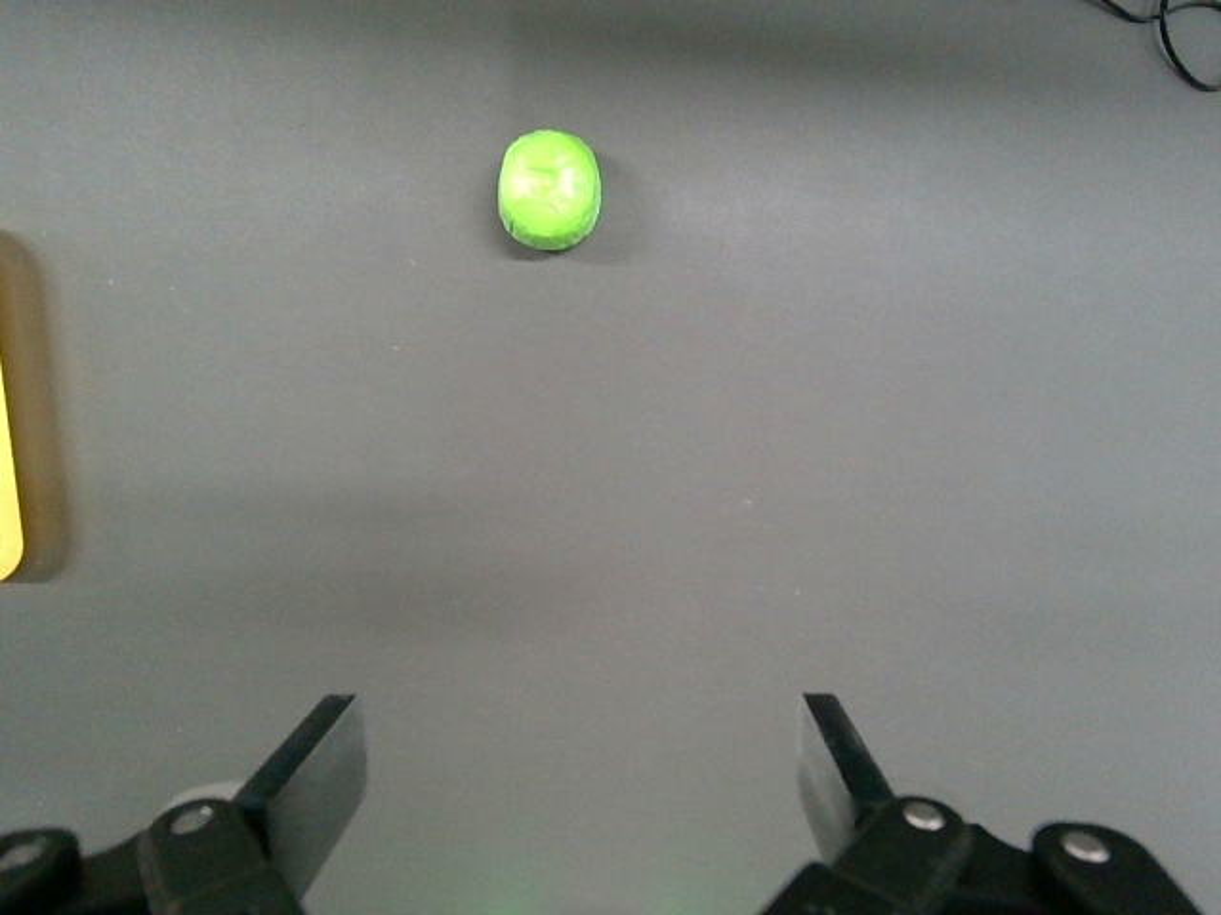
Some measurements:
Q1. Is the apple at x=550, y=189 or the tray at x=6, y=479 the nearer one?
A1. The apple.

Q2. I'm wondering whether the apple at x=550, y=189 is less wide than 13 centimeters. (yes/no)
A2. Yes.

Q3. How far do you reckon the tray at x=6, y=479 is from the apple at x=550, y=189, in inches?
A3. About 18.0 inches.

